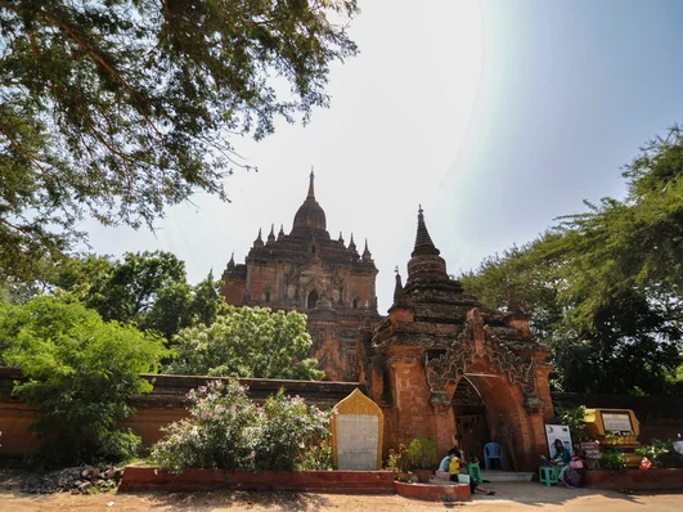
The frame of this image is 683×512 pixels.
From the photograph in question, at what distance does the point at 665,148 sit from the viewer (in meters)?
15.2

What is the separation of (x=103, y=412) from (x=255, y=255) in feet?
85.2

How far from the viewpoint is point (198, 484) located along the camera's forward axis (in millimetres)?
7298

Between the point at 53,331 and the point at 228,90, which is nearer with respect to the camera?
the point at 228,90

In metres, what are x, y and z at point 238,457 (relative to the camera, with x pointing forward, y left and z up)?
(7.63, 1.80, -3.53)

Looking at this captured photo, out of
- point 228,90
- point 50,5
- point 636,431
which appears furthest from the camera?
point 636,431

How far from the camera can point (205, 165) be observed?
7.00 meters

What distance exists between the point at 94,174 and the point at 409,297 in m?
9.20

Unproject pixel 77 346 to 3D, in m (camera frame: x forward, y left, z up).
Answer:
(9.00, 5.48, -1.89)

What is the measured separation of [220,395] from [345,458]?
2.87 meters

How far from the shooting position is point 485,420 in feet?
42.9

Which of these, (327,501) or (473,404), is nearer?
(327,501)

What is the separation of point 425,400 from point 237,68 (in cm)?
855

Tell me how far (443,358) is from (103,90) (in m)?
9.35

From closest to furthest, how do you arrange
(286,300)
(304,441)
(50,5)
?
(50,5) < (304,441) < (286,300)

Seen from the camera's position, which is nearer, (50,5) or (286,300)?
(50,5)

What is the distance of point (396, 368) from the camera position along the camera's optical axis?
1098 centimetres

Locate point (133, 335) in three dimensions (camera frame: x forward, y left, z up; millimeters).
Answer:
(9446, 4536, -1724)

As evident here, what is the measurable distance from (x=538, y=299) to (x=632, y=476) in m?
13.5

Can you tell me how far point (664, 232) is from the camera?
1286cm

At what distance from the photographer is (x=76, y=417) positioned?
824 cm

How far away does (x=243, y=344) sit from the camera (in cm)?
1770

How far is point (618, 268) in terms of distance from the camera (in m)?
13.6
